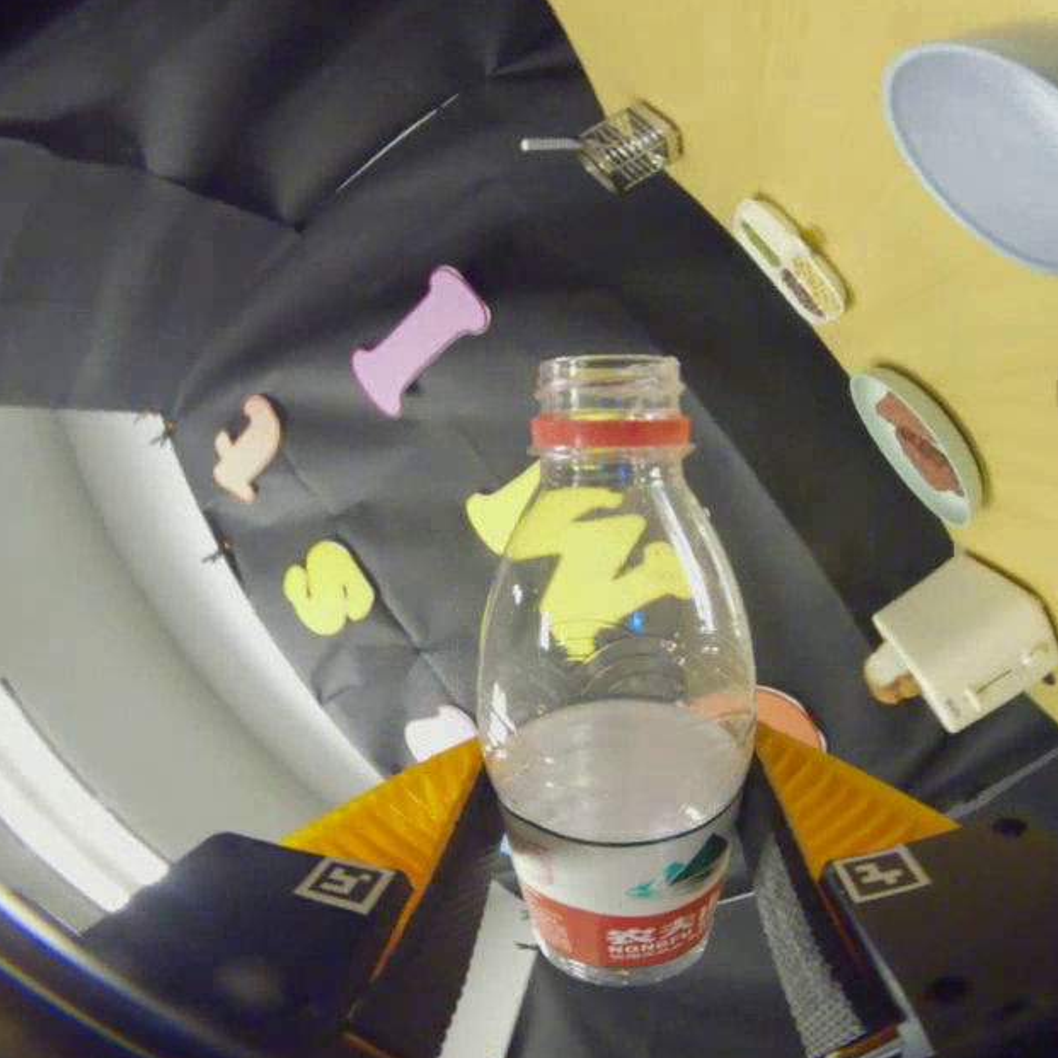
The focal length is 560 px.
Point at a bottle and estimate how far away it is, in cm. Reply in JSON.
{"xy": [614, 622], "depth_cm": 9.9}
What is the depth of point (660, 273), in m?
0.775
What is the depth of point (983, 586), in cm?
53.8
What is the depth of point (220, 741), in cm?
111.7
